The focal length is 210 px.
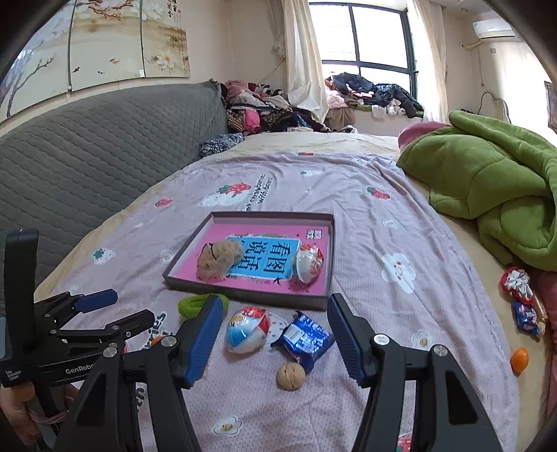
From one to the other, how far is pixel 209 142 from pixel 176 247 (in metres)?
1.12

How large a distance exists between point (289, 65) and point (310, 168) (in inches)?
81.82

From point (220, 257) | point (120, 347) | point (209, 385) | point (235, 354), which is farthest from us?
point (220, 257)

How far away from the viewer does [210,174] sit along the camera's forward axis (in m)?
0.82

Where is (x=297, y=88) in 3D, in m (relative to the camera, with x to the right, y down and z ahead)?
(0.235, -1.772, 1.969)

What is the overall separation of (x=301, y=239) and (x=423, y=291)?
261 millimetres

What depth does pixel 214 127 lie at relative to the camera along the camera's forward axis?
144.2cm

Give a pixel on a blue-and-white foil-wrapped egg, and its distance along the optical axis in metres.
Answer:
(246, 329), 0.234 metres

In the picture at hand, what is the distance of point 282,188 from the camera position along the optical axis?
0.64m

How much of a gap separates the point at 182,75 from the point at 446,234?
2.01 m

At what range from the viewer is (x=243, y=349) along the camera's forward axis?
23.2 cm

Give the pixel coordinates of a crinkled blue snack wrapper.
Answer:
(304,339)

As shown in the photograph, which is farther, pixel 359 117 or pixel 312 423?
pixel 359 117

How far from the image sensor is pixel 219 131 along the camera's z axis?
151.9cm

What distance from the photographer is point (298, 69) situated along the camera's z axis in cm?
182.9

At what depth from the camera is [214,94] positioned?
1.45m

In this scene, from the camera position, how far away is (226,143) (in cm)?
130.5

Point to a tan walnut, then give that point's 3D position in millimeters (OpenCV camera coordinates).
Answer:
[291,375], at (16, 148, 207)

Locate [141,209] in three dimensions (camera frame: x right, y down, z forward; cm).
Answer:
(-49.6, -12.6, 66.6)

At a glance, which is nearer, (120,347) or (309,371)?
(120,347)
